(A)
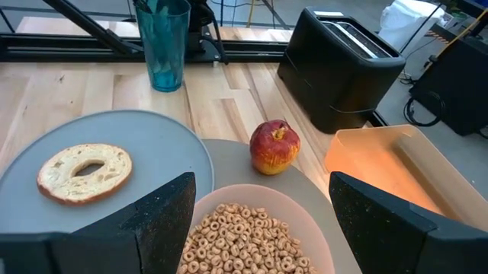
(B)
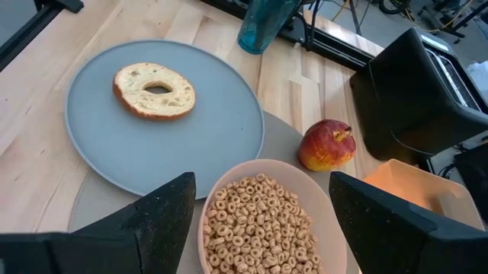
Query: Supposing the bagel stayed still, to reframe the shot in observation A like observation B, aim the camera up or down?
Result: down
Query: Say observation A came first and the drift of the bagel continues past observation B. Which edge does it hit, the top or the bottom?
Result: the top
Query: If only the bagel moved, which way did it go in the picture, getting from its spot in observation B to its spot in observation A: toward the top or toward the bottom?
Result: toward the bottom
